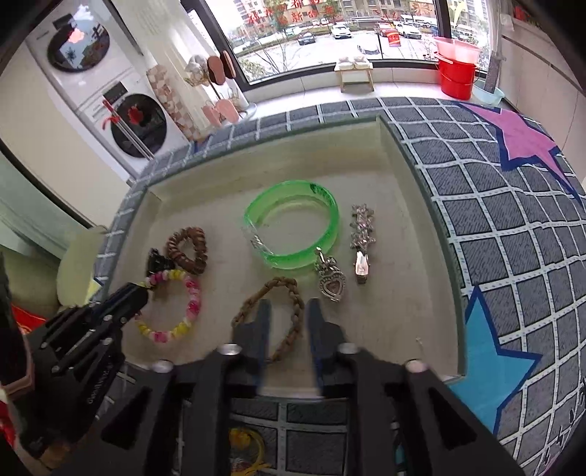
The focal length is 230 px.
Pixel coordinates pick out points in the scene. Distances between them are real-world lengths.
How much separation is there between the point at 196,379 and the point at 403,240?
14.7 cm

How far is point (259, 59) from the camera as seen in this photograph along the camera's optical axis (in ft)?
4.353

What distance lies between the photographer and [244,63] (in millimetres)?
1362

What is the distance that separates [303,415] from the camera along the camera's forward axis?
11.0cm

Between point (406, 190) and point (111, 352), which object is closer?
point (111, 352)

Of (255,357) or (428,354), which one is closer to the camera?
(255,357)

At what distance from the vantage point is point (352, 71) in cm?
116.2

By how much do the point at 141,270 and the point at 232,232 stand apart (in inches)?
4.96

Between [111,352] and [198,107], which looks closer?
[111,352]

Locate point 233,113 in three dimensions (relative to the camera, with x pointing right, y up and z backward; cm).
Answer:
(-39.5, 101.9, -142.8)

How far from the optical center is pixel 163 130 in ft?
4.273

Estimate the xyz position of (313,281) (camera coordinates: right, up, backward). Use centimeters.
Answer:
(1.8, -2.0, -14.9)

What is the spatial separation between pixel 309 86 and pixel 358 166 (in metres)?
1.768

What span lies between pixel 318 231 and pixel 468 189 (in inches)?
5.53

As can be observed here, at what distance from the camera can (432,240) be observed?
0.116m

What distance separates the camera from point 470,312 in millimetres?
105

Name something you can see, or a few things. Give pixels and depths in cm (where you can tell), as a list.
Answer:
- cream tray (421, 226): 13.1 cm
- braided brown bracelet (293, 292)
- heart pendant (332, 287): 14.0 cm
- green bangle (293, 226)
- silver hair clip (360, 241): 14.4 cm

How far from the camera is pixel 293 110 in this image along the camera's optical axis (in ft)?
0.893
